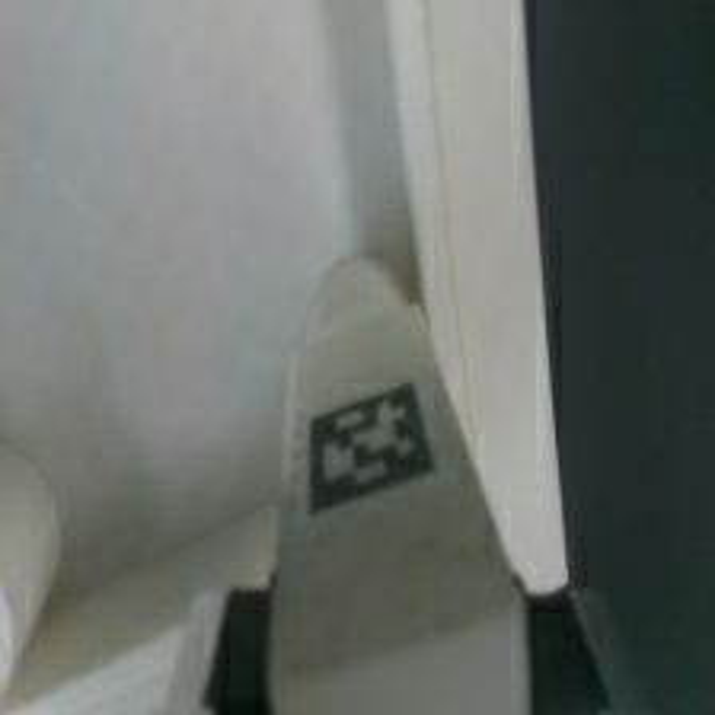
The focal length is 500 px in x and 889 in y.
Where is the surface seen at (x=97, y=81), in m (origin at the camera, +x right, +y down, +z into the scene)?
(-0.070, -0.040, 0.133)

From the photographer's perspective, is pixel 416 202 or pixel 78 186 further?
pixel 78 186

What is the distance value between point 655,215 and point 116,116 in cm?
15.3

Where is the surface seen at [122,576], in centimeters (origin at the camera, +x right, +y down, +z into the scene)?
(-7.6, 4.0, 16.0)

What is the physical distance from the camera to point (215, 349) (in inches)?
5.81

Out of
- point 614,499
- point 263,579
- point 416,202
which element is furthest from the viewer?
point 614,499

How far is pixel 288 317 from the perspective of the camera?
0.15 meters

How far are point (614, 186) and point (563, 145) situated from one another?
0.02 meters

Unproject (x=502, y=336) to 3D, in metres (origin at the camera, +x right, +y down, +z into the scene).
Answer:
(0.034, -0.002, 0.124)

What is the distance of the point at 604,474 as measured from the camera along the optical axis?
0.542 feet

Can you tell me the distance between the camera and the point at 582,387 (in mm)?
159

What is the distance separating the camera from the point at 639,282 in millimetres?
153

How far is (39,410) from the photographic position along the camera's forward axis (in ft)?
0.49

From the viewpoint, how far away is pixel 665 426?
163mm

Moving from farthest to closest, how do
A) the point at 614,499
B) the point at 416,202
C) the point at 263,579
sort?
the point at 614,499 > the point at 263,579 > the point at 416,202

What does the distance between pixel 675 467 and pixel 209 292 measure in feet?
0.50

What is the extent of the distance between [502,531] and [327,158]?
74 millimetres

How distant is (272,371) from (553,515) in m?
0.08

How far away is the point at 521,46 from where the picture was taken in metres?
0.11

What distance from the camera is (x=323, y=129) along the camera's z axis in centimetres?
13.7

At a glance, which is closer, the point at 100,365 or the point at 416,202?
the point at 416,202
